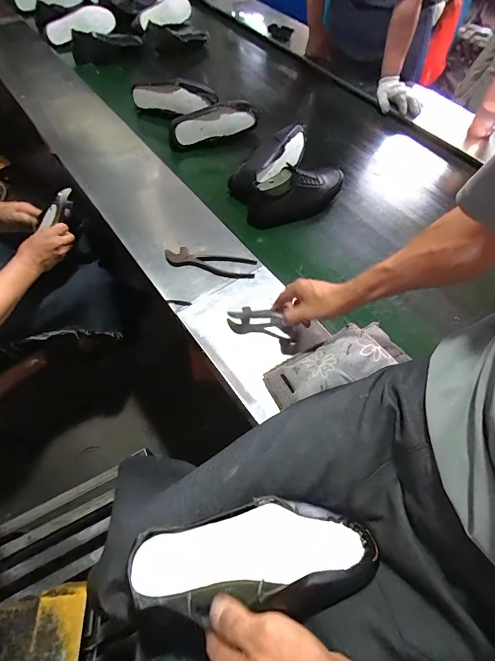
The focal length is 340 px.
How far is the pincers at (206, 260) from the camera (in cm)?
73.8
